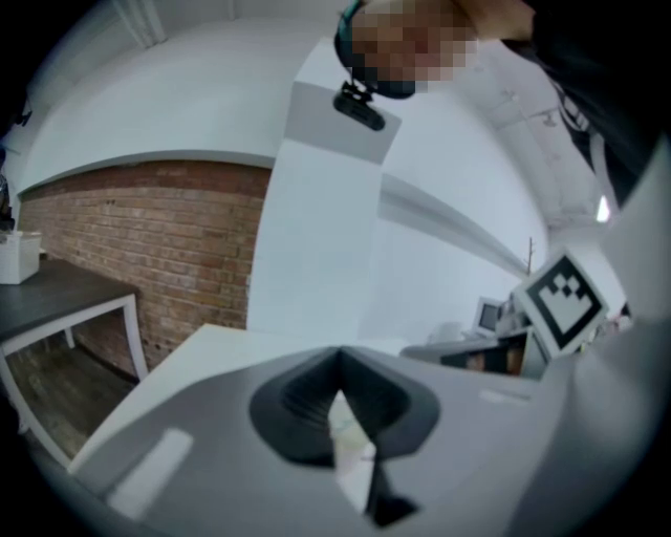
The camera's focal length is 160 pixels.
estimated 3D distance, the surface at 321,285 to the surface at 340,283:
68 mm
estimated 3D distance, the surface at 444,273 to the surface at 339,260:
817 mm
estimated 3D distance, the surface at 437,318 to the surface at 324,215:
1016 mm
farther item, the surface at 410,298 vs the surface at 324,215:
the surface at 410,298
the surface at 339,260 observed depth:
554 mm
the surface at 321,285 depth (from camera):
544 mm
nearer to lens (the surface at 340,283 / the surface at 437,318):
the surface at 340,283
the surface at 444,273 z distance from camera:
945 mm
